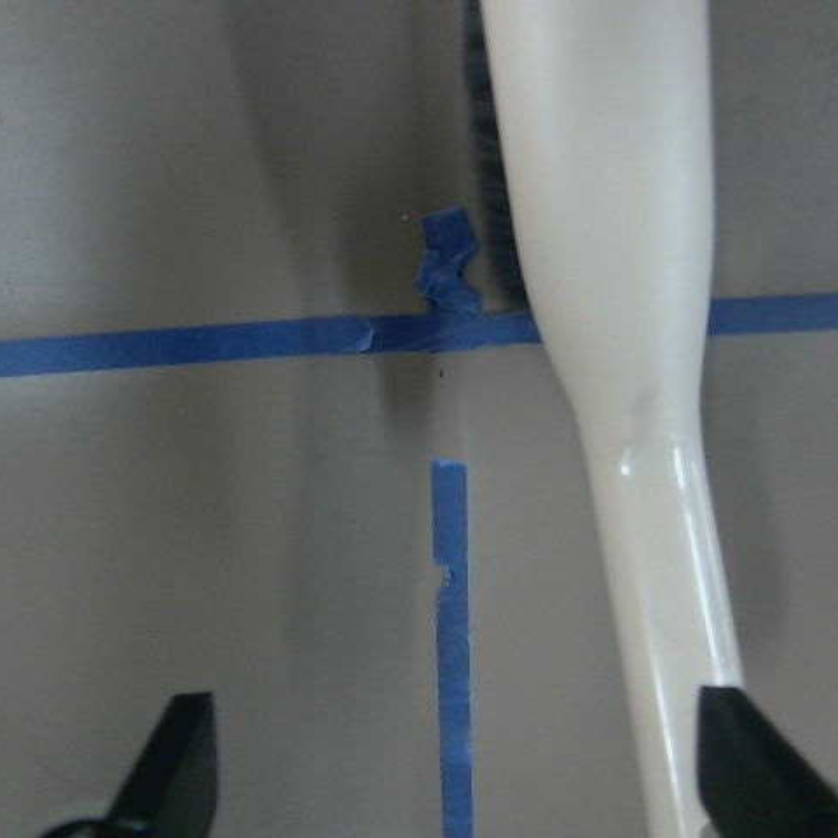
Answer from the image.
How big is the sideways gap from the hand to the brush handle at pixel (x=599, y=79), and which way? 0.9 in right
